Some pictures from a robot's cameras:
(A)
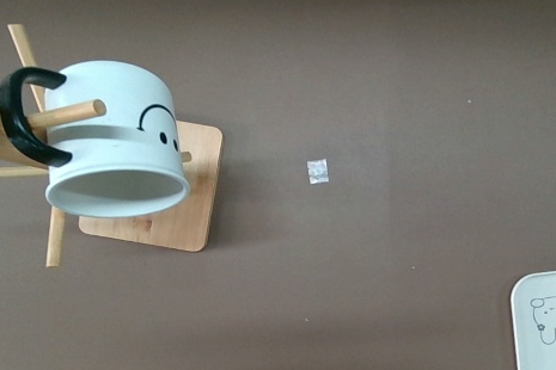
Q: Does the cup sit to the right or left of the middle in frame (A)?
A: left
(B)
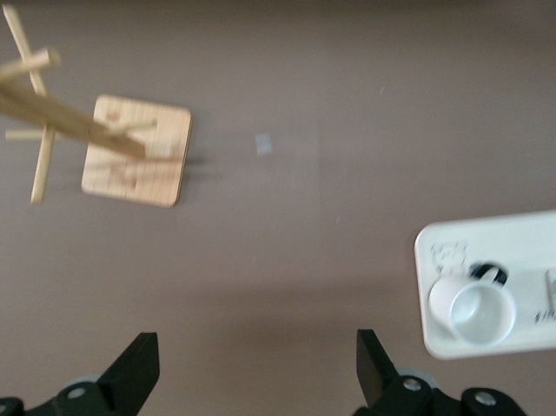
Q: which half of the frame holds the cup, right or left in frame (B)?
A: right
